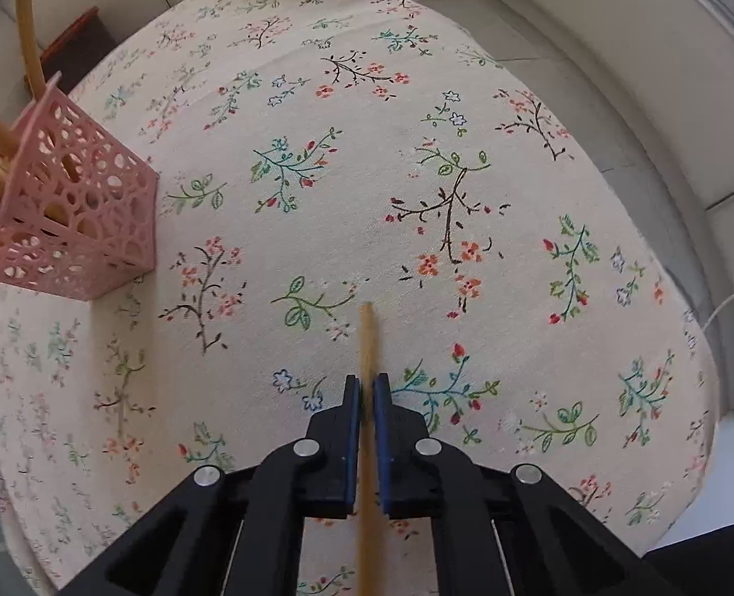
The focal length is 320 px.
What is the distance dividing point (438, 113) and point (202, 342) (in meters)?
0.164

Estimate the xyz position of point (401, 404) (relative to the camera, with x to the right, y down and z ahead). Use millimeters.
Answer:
(14, 43, 123)

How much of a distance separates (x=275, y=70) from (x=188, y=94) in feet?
0.222

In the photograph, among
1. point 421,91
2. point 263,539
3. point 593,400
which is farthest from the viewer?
point 421,91

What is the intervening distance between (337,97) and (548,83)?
0.571 meters

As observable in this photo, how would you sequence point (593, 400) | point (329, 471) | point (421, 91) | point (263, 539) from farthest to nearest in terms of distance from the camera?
point (421, 91), point (593, 400), point (329, 471), point (263, 539)

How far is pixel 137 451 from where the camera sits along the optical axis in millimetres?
126

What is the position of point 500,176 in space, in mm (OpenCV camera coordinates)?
(64, -59, 137)

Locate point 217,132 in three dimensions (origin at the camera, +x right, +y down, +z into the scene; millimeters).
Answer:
(-88, -99, 156)

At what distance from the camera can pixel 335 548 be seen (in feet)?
0.367

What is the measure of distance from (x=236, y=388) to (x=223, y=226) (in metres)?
0.077

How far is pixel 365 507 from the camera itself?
0.115 metres

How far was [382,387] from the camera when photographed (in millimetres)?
111

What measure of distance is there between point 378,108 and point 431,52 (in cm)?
6.6

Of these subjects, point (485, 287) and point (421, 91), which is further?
point (421, 91)

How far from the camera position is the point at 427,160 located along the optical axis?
5.55 inches

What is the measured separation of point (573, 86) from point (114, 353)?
0.798 m

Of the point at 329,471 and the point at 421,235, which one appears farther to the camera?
the point at 421,235

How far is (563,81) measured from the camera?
0.449 metres

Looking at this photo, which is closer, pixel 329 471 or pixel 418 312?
pixel 329 471

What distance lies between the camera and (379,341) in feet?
0.419

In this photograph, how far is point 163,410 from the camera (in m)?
0.129

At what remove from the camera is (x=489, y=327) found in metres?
0.125
